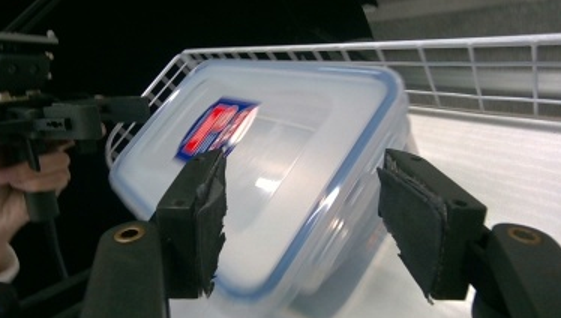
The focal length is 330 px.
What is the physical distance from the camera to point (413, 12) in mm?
1675

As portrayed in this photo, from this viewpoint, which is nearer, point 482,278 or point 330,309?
point 482,278

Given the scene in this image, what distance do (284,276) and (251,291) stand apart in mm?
14

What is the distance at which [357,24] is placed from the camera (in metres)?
1.54

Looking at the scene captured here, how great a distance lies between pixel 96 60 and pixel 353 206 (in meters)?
1.11

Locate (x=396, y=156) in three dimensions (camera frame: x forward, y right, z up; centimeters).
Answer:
(9.4, 3.3, 0.1)

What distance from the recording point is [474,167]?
0.18 m

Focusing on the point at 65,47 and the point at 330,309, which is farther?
the point at 65,47

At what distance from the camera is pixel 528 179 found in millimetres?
161

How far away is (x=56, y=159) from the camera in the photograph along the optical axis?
11.19 inches

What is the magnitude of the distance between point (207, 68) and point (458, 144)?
0.19 m

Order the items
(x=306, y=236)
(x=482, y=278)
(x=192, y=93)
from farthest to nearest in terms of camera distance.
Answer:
(x=192, y=93)
(x=306, y=236)
(x=482, y=278)

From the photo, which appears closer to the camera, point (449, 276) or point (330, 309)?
point (449, 276)

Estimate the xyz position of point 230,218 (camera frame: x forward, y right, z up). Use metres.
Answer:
(0.148, -0.023, -0.027)

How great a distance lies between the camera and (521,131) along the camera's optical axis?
17.5 cm

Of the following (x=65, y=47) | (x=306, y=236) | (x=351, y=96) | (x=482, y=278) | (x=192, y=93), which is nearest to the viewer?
(x=482, y=278)

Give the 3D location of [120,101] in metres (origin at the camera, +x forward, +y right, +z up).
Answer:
(0.290, -0.144, 0.052)

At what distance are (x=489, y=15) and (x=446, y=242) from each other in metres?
1.71

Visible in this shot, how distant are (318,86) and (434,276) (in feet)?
0.39

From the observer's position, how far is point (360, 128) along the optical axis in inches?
5.66

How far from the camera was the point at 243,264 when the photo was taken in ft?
0.43

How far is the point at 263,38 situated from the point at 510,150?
135.8 centimetres

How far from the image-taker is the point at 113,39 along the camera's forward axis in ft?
3.35
